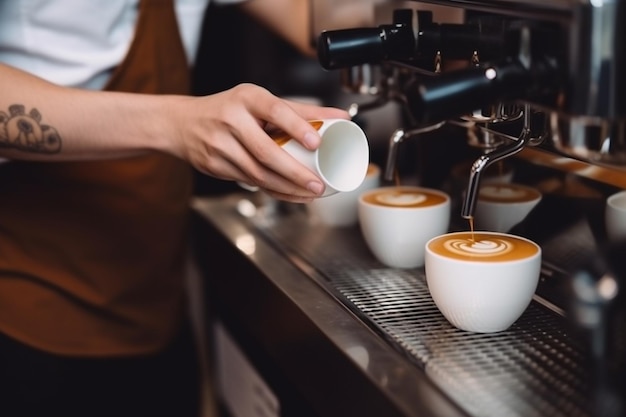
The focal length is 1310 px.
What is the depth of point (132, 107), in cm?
121.5
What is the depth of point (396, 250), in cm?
127.7
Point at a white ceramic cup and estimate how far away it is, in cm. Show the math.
Location: (482, 278)
Edge pixels: (426, 276), (538, 280)
Size in pixels = √((538 - 426)² + (280 - 276)²) = 112 px
Actual size ≈ 9.5 cm
Distance = focal length × actual size / size in pixels = 1310 × 9.5 / 112 = 111.1 cm
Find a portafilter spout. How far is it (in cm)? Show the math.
Location: (488, 162)
Edge pixels: (461, 215), (529, 112)
Size in pixels = √((529 - 461)² + (215 - 112)²) = 123 px
Actual size ≈ 10.6 cm
Distance = focal length × actual size / size in pixels = 1310 × 10.6 / 123 = 112.9 cm
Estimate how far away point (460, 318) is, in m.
1.127
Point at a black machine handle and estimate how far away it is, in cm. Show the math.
Location: (475, 89)
Edge pixels: (407, 103), (553, 73)
Size in pixels = √((553 - 407)² + (103 - 73)²) = 149 px
Actual size ≈ 11.1 cm
Distance = focal length × actual size / size in pixels = 1310 × 11.1 / 149 = 97.6 cm
